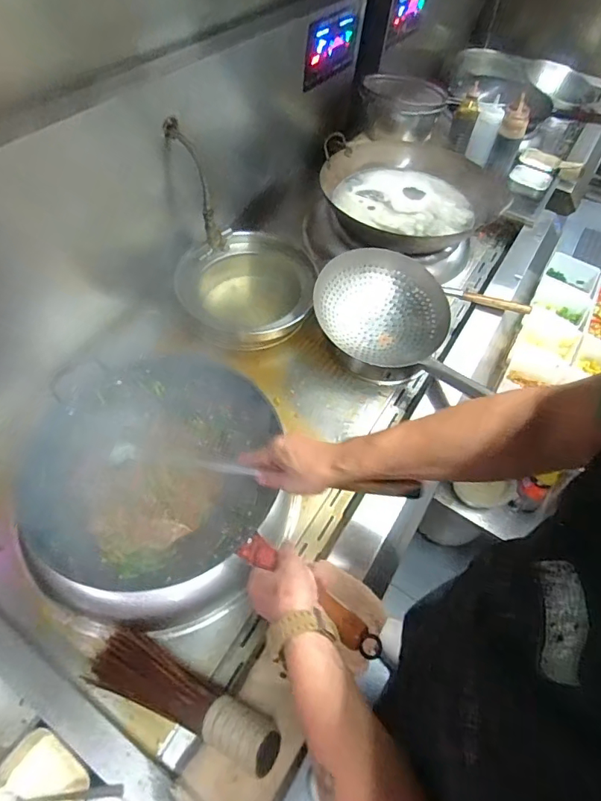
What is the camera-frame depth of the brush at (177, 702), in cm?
60.7
